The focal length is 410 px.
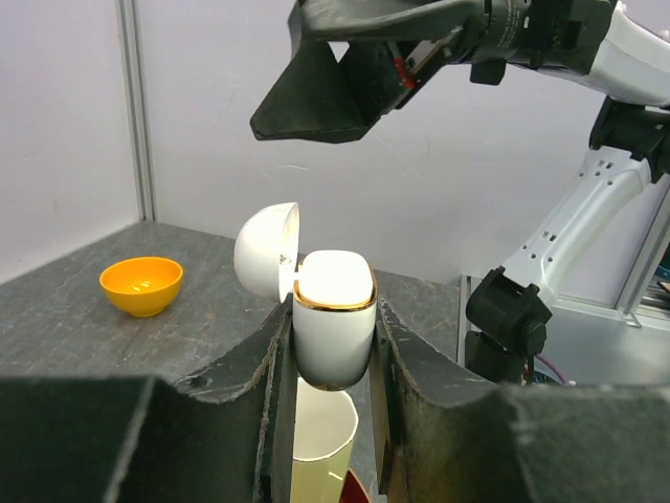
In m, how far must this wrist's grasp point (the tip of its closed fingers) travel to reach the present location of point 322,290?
0.045

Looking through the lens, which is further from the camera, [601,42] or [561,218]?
[561,218]

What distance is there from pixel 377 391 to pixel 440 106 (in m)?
0.693

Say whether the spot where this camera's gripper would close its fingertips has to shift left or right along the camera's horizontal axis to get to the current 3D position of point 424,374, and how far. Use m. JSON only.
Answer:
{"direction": "right", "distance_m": 0.018}

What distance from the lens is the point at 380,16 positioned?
17.5 centimetres

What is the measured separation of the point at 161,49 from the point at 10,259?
1.577 feet

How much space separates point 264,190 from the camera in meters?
0.867

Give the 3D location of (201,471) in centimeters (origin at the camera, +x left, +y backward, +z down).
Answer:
(1.7, -5.0, 2.7)

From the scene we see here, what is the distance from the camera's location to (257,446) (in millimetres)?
65

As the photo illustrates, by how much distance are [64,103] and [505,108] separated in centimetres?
76.9

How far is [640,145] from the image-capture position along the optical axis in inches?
17.28

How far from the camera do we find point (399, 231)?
0.819 meters

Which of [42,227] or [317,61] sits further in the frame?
[42,227]

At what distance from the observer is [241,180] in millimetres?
875

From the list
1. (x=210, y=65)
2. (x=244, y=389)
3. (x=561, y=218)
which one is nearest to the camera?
(x=244, y=389)

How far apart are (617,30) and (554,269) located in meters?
0.235

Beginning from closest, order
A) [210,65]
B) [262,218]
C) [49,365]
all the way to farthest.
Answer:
1. [262,218]
2. [49,365]
3. [210,65]

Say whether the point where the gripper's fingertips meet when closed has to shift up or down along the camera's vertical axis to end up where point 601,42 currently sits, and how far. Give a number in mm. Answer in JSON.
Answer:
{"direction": "up", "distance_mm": 174}

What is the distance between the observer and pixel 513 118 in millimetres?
691

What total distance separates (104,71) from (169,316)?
0.520 meters

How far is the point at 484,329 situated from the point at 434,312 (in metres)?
0.206

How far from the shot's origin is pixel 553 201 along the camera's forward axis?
2.368 ft

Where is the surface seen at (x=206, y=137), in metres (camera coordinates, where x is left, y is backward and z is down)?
(0.283, -0.861, -0.242)

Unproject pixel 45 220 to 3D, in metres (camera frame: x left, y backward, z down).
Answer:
(0.529, -0.726, -0.058)

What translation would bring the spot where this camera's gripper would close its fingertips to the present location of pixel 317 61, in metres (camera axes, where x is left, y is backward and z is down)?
(0.013, -0.114, -0.142)

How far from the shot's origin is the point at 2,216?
25.78 inches
